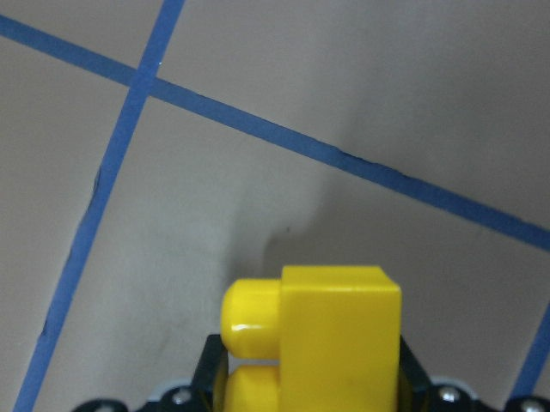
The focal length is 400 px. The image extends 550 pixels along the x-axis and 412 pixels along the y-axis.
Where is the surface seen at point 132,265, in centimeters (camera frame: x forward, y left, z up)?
(20.9, 7.6, -3.1)

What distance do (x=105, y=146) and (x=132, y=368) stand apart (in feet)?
0.389

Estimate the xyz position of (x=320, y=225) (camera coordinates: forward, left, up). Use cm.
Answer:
(20.6, -2.3, -0.9)

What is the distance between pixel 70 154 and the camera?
0.685ft

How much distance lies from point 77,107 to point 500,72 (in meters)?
0.218

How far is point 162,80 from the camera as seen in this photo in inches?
8.11

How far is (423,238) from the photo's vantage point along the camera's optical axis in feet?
0.671

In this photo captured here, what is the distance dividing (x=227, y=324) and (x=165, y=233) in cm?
8.7

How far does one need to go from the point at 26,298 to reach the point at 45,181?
63mm

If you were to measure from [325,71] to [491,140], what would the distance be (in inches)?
3.60

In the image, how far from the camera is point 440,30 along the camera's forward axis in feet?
0.658

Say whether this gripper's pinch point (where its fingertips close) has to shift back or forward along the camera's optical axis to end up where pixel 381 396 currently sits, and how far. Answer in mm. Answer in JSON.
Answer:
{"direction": "back", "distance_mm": 34}

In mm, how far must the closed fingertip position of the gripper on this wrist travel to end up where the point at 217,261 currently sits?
71

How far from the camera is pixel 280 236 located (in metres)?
0.207

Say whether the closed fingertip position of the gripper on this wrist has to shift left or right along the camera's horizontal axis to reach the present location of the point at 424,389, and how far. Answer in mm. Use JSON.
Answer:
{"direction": "right", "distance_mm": 30}

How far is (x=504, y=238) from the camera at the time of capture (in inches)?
8.00

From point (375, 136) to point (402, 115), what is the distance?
18 millimetres

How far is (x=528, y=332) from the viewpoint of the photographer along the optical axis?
0.204 meters

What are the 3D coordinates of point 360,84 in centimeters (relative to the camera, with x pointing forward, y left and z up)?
(20.3, -4.2, 6.3)

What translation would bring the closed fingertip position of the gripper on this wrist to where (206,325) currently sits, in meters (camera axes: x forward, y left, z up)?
(0.049, 0.049, -0.005)

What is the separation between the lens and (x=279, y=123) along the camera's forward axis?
0.673 ft

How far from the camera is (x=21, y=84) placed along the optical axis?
208 millimetres
